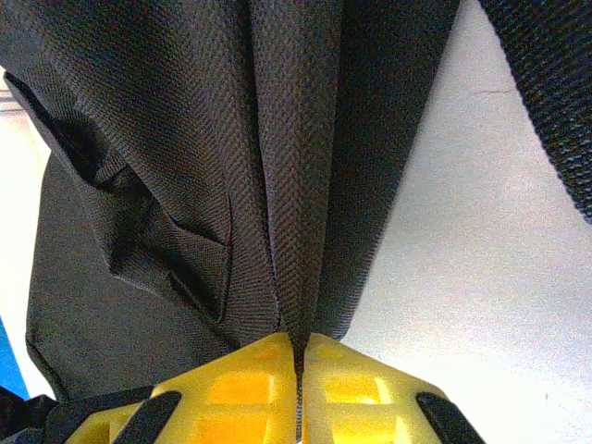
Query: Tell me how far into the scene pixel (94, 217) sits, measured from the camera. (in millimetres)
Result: 170 mm
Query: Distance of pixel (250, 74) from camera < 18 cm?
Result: Yes
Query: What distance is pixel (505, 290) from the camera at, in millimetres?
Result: 95 mm
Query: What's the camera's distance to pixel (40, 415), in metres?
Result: 0.158 m
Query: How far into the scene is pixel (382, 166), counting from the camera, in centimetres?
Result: 11.3 cm
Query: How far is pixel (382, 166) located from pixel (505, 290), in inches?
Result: 1.9 in
